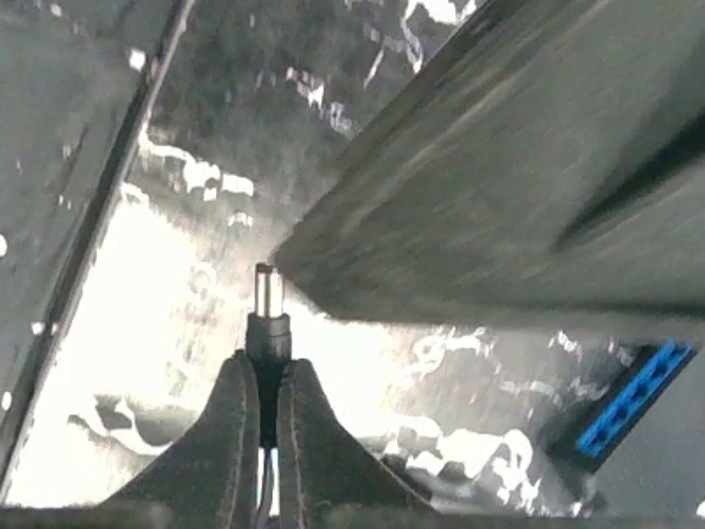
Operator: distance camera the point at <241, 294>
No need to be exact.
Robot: 28 centimeters
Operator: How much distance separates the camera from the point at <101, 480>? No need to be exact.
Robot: 26 centimeters
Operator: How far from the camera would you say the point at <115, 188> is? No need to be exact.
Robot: 25 centimeters
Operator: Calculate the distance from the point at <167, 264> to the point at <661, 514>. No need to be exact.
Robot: 25 centimeters
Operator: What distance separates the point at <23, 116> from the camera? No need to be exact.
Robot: 24 centimeters
